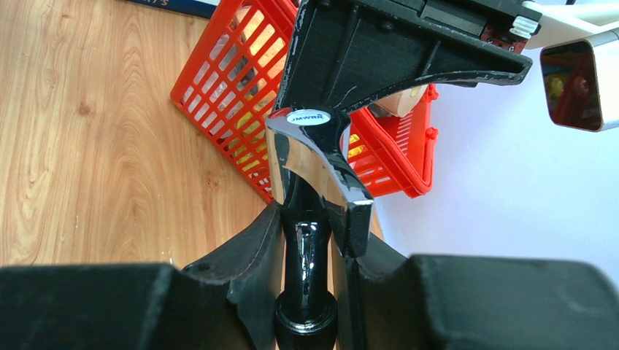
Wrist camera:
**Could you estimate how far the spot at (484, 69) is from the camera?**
Approximately 0.132 meters.

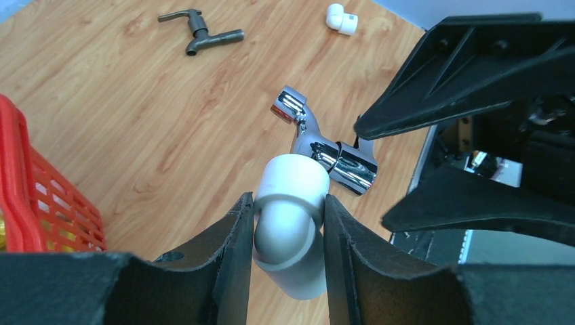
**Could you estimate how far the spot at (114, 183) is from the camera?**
Approximately 0.413 meters.

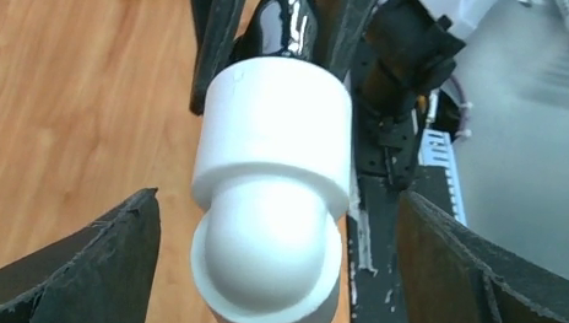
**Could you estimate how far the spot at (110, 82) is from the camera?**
Approximately 0.542 meters.

